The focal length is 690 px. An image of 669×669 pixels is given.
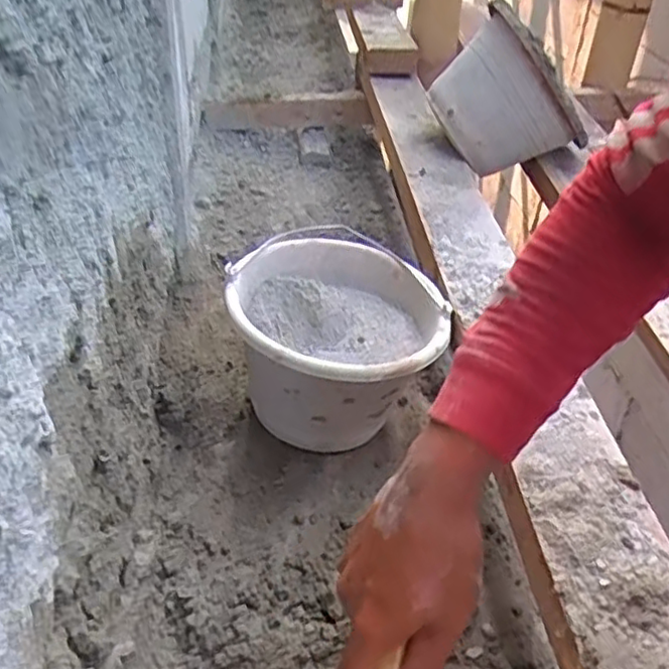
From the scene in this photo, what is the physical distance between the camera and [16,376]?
0.328 meters

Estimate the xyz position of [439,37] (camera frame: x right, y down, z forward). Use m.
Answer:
(0.188, -0.529, 1.234)

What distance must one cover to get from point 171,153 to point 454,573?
610 millimetres

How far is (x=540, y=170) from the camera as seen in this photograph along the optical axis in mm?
1028

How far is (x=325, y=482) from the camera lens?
741 mm

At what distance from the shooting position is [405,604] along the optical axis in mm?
398

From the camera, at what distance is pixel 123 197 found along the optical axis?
1.928 ft

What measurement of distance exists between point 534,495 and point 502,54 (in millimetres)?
672

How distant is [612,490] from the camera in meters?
0.544

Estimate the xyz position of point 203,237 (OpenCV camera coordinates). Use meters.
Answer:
(-0.191, -0.142, 1.007)

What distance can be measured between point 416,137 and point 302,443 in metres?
0.530

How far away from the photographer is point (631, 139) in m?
0.375

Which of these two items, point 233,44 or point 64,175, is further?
point 233,44

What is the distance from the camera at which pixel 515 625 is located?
0.637 metres

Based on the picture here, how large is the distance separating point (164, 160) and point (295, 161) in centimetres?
57.6

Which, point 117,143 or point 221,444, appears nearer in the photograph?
point 117,143

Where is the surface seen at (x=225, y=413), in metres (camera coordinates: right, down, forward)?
(-0.123, 0.089, 0.778)

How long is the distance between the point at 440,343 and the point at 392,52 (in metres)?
0.810

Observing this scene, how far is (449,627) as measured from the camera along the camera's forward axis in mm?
396

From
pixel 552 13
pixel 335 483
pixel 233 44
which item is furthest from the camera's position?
pixel 552 13

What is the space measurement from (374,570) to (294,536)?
276 mm

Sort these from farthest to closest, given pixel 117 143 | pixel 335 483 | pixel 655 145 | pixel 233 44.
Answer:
pixel 233 44 > pixel 335 483 > pixel 117 143 > pixel 655 145

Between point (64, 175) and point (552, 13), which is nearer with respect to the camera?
point (64, 175)
